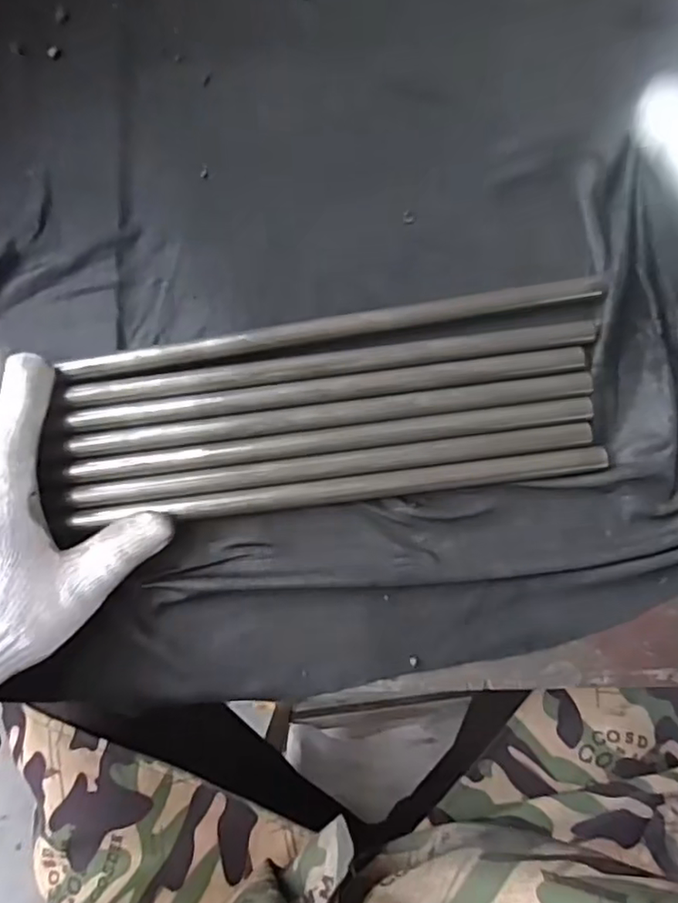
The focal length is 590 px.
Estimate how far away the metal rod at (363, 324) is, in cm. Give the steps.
Endpoints: (59, 373), (604, 285)
Actual span ≈ 30.9 cm
Span in pixels = √((604 − 59)² + (373 − 285)²) = 552 px
Distance = focal length × actual span / span in pixels = 590 × 30.9 / 552 = 33.0 cm
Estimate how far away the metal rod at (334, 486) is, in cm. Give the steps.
Endpoints: (65, 524), (606, 459)
Actual span ≈ 30.2 cm
Span in pixels = √((606 − 65)² + (524 − 459)²) = 545 px
Distance = focal length × actual span / span in pixels = 590 × 30.2 / 545 = 32.7 cm
